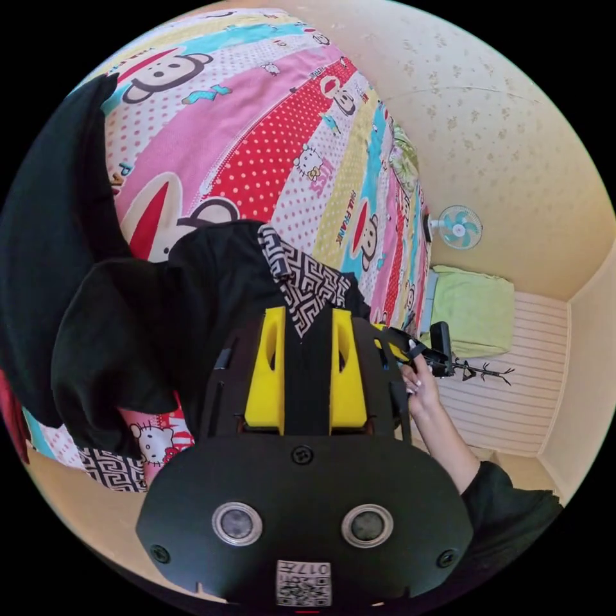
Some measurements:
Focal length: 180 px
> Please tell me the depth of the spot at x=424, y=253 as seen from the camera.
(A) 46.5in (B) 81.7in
(A)
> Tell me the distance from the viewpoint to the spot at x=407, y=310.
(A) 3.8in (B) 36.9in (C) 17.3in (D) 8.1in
(B)
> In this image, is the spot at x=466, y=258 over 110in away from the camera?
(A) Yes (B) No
(B)
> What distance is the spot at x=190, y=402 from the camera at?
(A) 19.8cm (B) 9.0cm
(A)
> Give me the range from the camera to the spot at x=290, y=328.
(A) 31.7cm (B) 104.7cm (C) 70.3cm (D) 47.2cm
(A)
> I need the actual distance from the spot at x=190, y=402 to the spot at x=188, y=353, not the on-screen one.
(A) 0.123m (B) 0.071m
(B)
